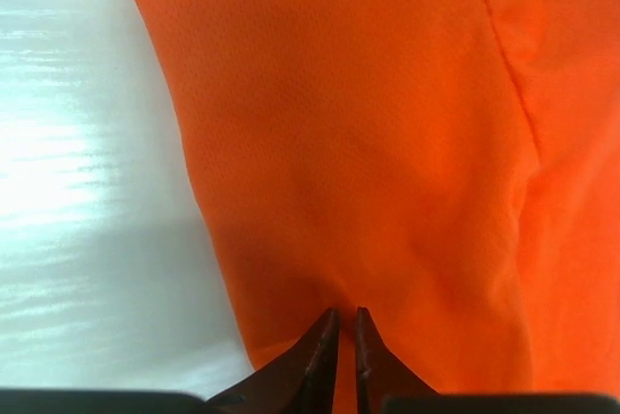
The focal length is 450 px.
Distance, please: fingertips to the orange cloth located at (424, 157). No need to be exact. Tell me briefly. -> The fingertips are 2 inches from the orange cloth.
